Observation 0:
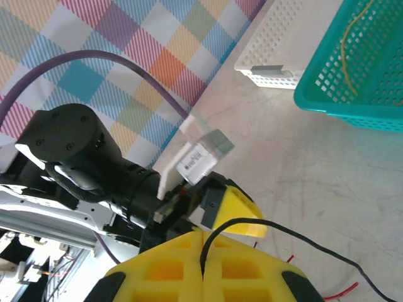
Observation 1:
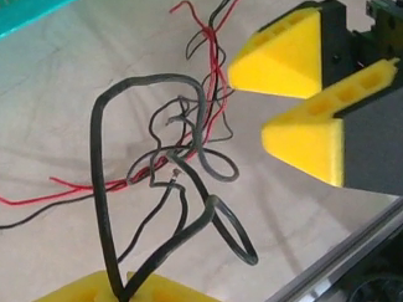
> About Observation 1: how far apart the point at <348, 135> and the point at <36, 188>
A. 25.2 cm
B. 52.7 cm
A
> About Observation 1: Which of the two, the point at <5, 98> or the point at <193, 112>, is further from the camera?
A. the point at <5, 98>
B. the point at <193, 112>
B
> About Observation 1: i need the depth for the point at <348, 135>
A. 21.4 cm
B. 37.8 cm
A
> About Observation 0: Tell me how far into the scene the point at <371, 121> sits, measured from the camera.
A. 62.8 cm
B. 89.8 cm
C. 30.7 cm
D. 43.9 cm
C
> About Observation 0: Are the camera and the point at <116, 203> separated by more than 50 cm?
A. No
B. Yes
A
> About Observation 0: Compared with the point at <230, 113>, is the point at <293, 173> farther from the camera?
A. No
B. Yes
A
